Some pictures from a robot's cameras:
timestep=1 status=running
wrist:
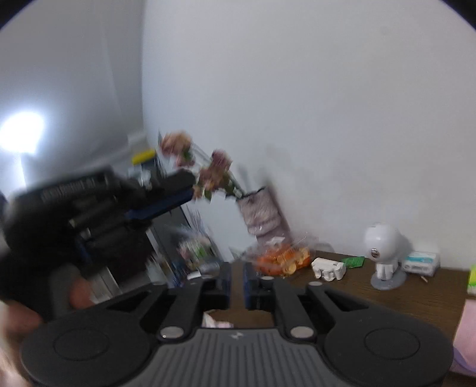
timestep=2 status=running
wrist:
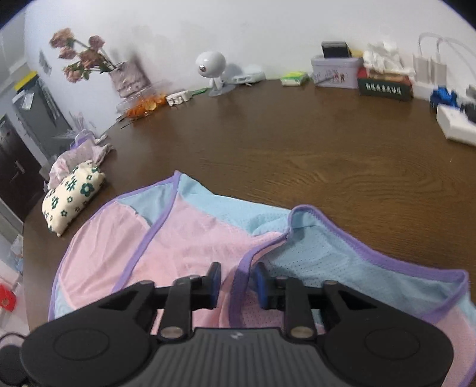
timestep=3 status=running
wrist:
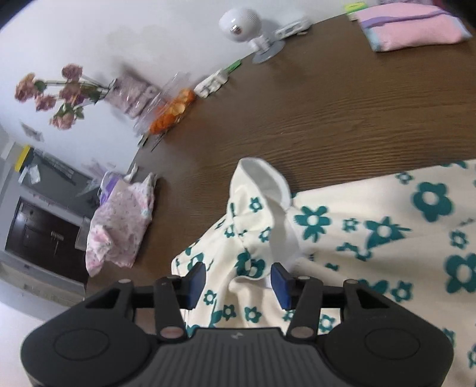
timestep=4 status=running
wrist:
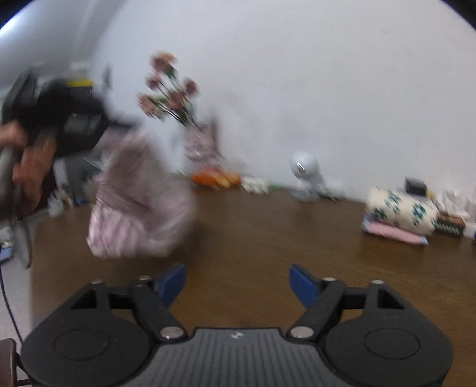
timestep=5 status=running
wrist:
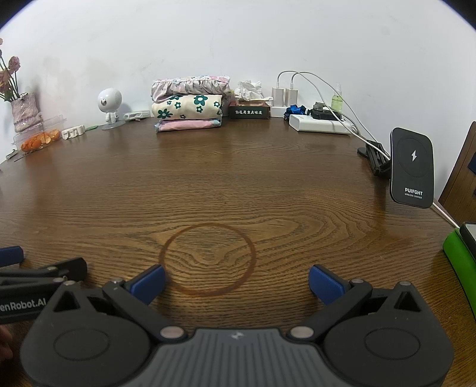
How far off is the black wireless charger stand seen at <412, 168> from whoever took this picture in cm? 18.9 cm.
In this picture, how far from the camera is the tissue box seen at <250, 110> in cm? 54.1 cm.
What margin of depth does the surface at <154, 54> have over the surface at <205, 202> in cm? 28.7 cm.
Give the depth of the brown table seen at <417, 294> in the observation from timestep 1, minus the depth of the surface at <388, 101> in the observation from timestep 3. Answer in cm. 12.5 cm.
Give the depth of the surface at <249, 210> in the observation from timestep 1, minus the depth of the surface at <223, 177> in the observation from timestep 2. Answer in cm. 50.2 cm.
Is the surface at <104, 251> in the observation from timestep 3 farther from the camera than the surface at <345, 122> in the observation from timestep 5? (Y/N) N.
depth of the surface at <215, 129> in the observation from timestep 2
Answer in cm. 38.2 cm.
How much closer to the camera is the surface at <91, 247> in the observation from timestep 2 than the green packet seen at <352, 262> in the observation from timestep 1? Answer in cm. 21.3 cm.
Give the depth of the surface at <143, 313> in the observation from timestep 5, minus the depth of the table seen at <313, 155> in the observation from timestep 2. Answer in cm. -18.4 cm.
